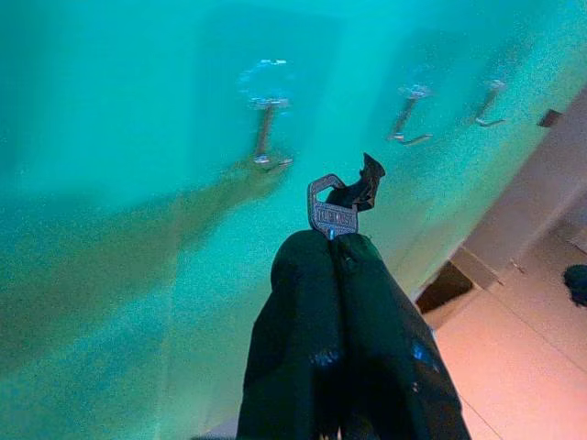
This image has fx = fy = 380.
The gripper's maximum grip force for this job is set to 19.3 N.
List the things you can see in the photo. In view are a dark gripper, a key-like object with a dark piece attached, several metal hooks, a blue-green surface and a pinkish tiled area.
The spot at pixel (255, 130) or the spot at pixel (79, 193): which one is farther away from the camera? spot at pixel (255, 130)
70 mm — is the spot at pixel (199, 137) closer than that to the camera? No.
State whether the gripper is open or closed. The gripper is closed, with its dark fingers pinched together on an object.
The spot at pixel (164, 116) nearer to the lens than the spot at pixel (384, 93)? Yes.
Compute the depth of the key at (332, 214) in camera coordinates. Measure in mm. 105
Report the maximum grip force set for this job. The maximum grip force is set to 19.3 N.
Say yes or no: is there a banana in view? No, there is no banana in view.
